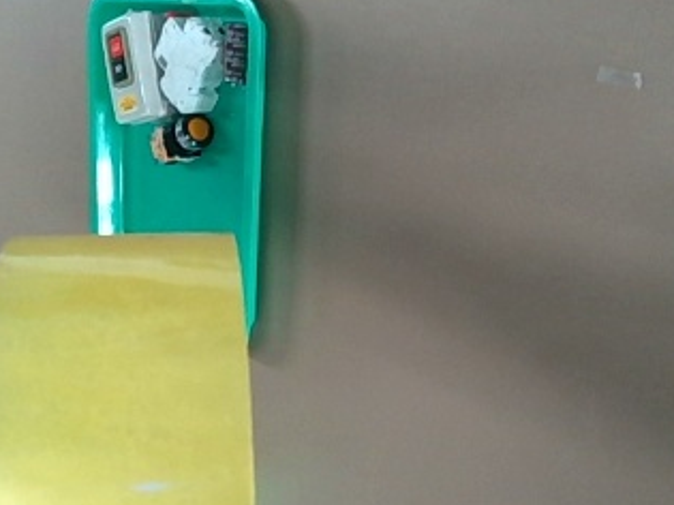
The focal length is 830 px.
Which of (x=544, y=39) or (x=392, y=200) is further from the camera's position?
(x=392, y=200)

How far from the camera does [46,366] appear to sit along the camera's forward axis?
0.150m

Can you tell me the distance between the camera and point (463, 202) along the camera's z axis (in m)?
0.620

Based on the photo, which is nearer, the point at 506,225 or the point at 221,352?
the point at 221,352

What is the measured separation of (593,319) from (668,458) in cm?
10.0

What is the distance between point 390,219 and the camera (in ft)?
2.190

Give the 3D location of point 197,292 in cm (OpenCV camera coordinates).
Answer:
(-2.8, 0.8, 16.5)

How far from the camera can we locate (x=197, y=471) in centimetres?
14.3

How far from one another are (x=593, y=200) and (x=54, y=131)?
68.8 cm

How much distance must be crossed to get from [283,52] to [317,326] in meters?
0.241

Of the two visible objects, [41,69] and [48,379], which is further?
[41,69]

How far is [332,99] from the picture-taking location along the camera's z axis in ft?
2.252

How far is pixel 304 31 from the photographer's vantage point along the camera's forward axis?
27.39 inches

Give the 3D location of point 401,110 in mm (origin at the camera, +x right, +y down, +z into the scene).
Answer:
(47, -108, 644)

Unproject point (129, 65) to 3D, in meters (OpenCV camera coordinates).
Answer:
(-0.197, -0.178, 0.778)

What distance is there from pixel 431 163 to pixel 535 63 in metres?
0.109

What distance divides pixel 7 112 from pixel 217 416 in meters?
1.038

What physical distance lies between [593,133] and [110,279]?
44.0 cm

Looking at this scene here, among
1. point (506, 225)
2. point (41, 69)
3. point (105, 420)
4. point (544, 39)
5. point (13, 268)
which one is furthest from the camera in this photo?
point (41, 69)

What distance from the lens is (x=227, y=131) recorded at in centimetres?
76.6

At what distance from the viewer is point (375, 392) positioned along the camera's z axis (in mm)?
710

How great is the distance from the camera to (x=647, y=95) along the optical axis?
20.45 inches

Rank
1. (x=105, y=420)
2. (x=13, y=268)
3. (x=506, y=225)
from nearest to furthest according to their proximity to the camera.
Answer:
(x=105, y=420), (x=13, y=268), (x=506, y=225)
